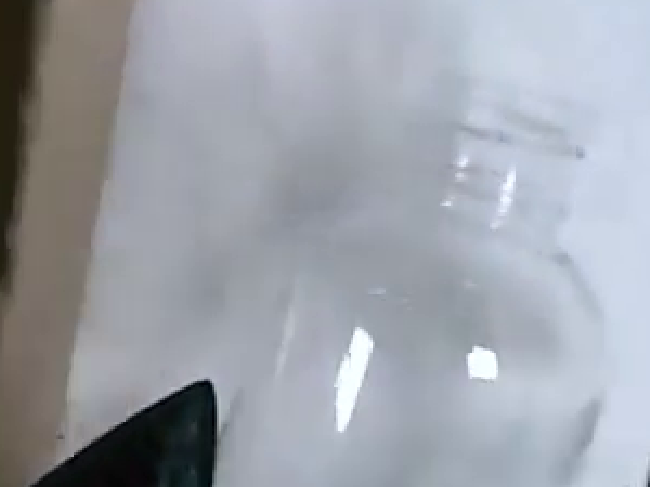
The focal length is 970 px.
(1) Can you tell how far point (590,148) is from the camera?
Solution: About 13.4 cm
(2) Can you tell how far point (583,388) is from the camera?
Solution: About 13.9 cm
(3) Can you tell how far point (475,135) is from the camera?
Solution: About 13.4 cm
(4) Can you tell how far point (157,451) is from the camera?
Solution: About 11.8 cm
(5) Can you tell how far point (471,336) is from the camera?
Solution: About 13.7 cm
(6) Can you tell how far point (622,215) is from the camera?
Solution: About 13.6 cm
